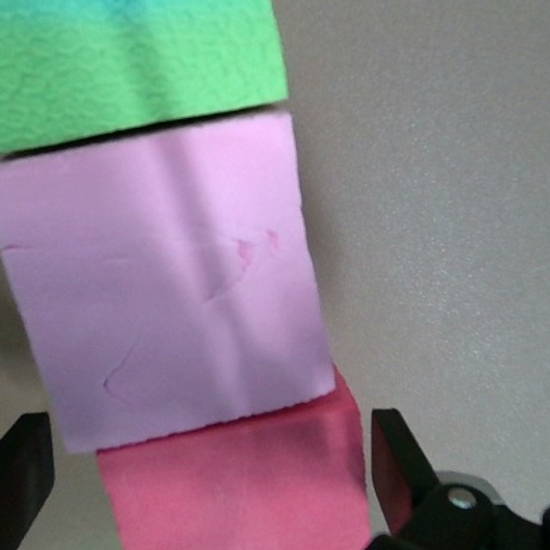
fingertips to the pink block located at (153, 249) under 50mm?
No
